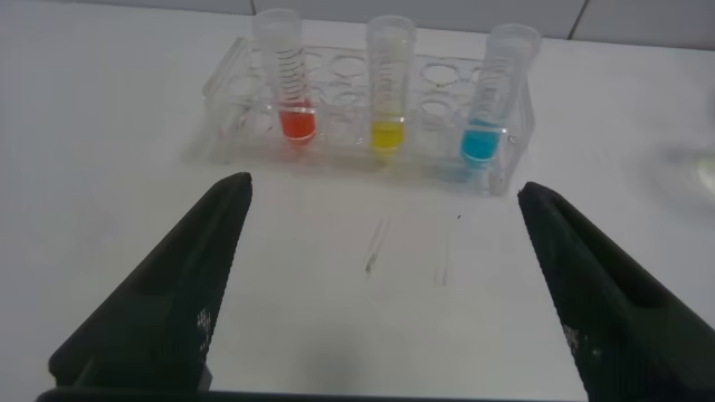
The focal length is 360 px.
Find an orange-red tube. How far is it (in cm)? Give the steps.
Location: (287, 78)
Endpoints: (266, 82), (307, 73)
Apparent size = √((307 − 266)² + (82 − 73)²) = 42 px
True size ≈ 3.0 cm
Distance from the camera = focal length × true size / apparent size = 360 × 3.0 / 42 = 25.7 cm
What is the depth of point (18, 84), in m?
0.392
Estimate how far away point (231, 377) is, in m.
0.216
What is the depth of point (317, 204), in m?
0.293
